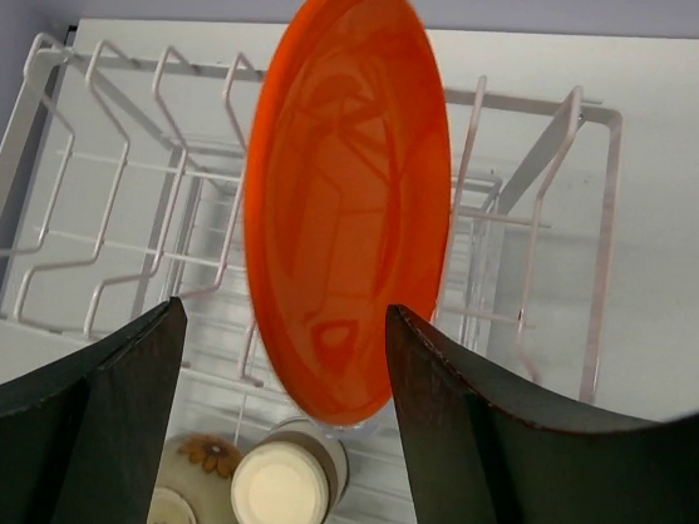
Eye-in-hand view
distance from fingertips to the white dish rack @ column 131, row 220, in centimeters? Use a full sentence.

The gap between the jaw tips and the white dish rack @ column 131, row 220 is about 42.1 cm.

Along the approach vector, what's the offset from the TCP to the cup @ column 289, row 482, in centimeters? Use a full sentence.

Moving straight along its axis, the tool tip reaches the level of the cup @ column 289, row 482 after 0.6 cm.

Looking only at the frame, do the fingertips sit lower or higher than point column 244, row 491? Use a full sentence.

The fingertips are higher in the frame.

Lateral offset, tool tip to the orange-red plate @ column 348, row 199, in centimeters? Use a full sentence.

The lateral move that lines the hand up with the orange-red plate @ column 348, row 199 is 2.2 cm right.

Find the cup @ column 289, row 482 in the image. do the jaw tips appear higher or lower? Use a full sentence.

In the image, the jaw tips appear higher than the cup @ column 289, row 482.

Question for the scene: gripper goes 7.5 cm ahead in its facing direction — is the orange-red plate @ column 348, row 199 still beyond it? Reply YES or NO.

NO

